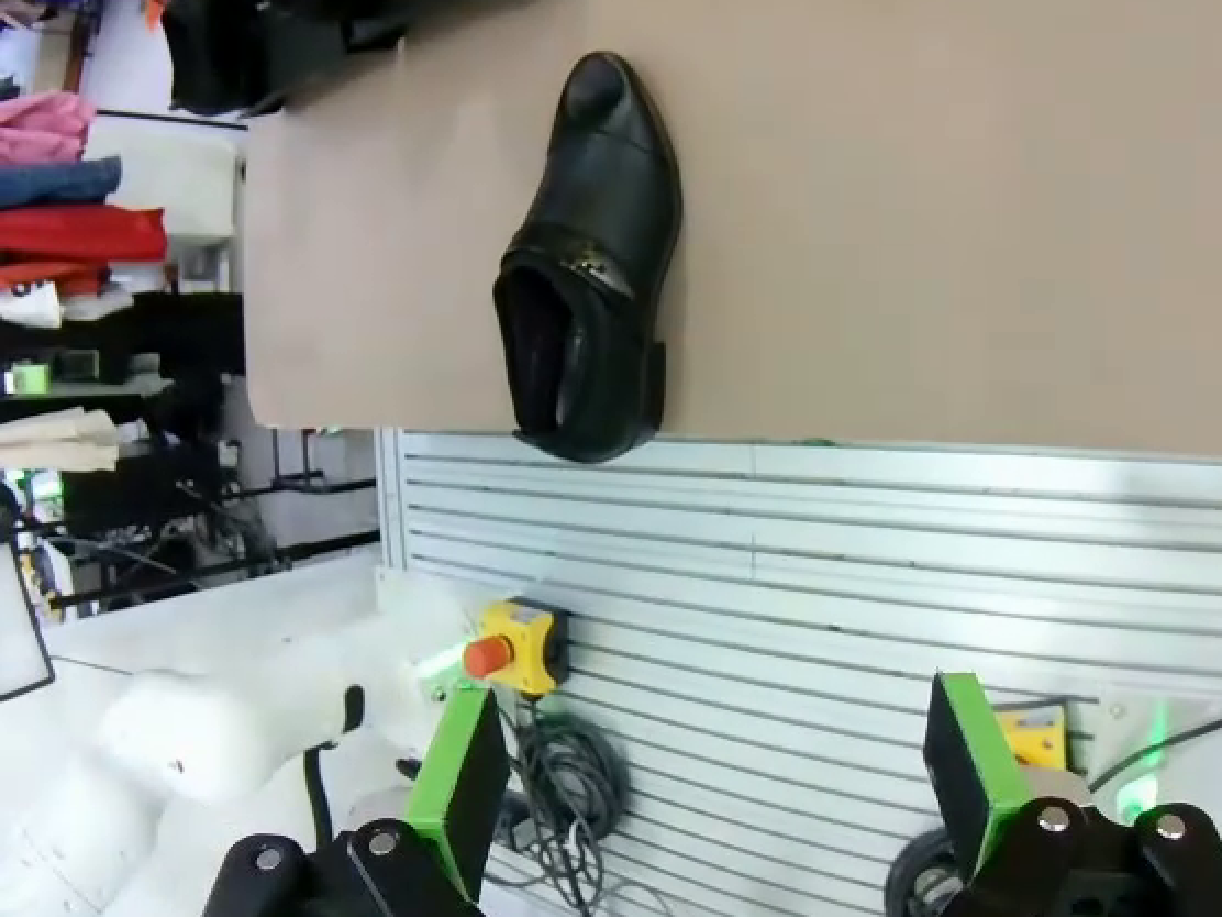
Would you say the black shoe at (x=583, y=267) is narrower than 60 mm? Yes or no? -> no
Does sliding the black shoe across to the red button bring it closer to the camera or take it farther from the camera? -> farther
